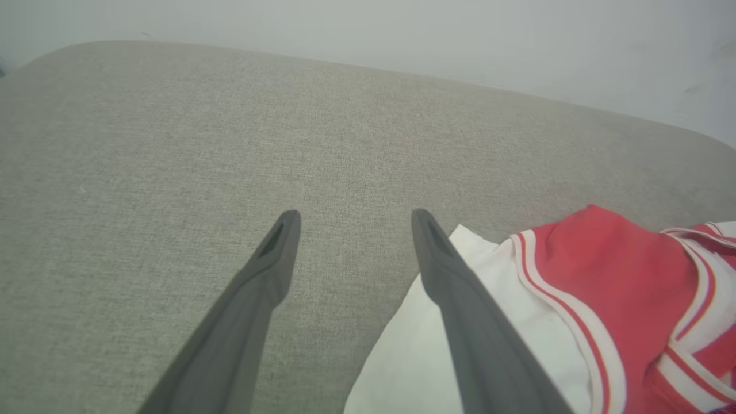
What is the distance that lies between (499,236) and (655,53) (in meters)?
0.65

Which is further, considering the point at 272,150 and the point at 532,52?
the point at 532,52

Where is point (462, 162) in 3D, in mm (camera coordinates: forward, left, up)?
(256, -88, 33)

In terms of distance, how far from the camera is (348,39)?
498 millimetres

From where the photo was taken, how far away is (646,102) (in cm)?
59.7

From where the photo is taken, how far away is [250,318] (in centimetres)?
6.4

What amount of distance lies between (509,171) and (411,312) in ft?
0.55

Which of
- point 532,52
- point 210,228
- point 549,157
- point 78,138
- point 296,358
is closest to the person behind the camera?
point 296,358

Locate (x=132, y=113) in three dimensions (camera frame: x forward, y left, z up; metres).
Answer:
(0.236, 0.202, 0.073)

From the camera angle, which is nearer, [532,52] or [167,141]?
[167,141]

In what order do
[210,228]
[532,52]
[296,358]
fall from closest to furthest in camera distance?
1. [296,358]
2. [210,228]
3. [532,52]

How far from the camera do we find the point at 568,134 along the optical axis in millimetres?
330

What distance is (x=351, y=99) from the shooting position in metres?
0.30

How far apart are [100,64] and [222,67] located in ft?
0.42

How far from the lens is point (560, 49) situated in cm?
51.6

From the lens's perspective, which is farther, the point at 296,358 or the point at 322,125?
the point at 322,125

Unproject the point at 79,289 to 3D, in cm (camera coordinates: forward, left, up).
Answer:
(14.3, 15.5, -4.9)

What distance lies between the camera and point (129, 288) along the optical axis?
0.15m

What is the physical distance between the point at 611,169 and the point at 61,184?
0.49m

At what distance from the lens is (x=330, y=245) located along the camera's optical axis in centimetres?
18.1

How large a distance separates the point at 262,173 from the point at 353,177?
0.226 feet

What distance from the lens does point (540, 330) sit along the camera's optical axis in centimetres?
15.5

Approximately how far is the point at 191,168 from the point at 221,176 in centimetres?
2.4
